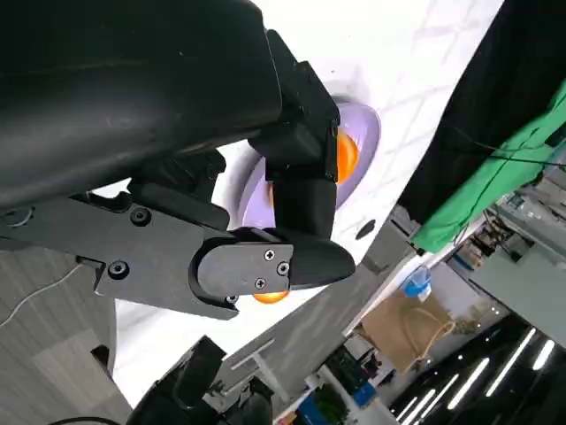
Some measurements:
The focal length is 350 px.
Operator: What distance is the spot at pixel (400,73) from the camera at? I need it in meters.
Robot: 0.385 m
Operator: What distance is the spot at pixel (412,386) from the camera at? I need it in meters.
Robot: 4.612 m
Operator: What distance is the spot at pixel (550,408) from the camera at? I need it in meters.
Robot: 2.849 m
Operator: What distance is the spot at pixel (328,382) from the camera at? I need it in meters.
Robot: 4.547 m
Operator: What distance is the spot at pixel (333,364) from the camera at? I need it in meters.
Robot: 4.596 m
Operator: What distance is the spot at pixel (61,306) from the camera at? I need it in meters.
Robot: 1.139 m
